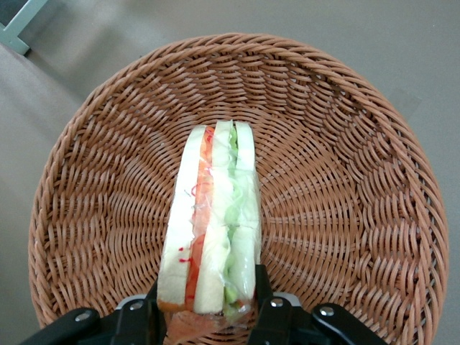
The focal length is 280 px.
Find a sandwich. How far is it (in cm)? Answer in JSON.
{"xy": [211, 247], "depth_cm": 14.5}
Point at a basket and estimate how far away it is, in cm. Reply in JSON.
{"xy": [355, 224], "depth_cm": 22.0}
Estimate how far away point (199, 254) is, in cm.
14.3
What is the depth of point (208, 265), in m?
0.140
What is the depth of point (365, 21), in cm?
25.9
